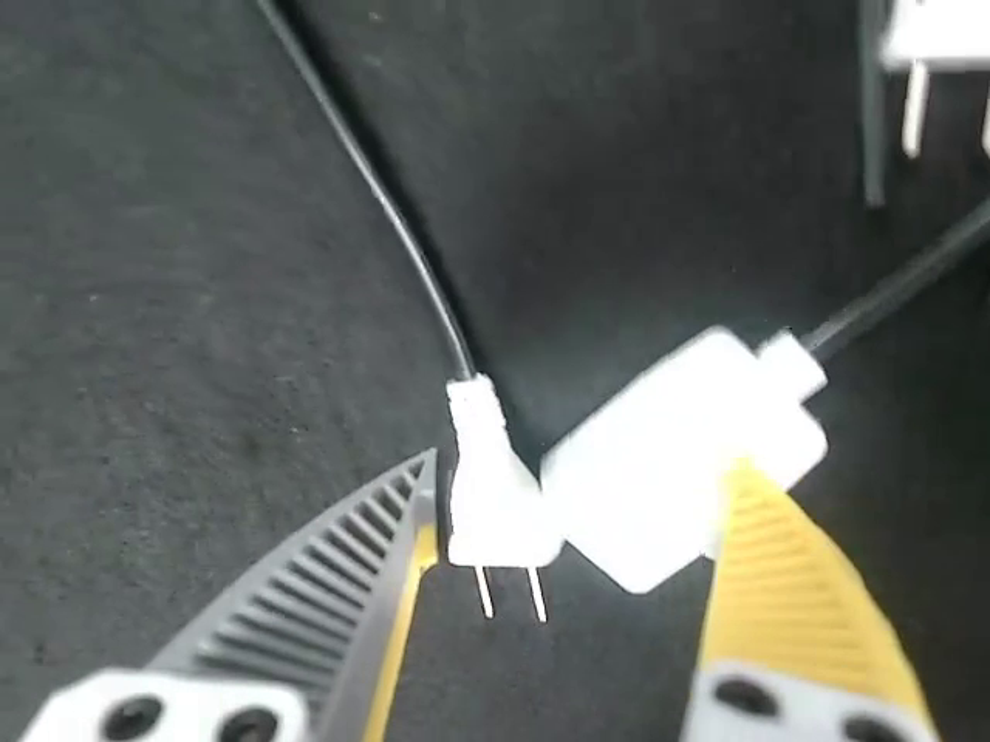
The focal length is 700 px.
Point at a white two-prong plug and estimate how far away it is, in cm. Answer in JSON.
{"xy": [503, 524], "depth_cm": 14.1}
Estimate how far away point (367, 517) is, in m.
0.112
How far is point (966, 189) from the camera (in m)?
0.130
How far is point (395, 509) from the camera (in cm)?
11.4
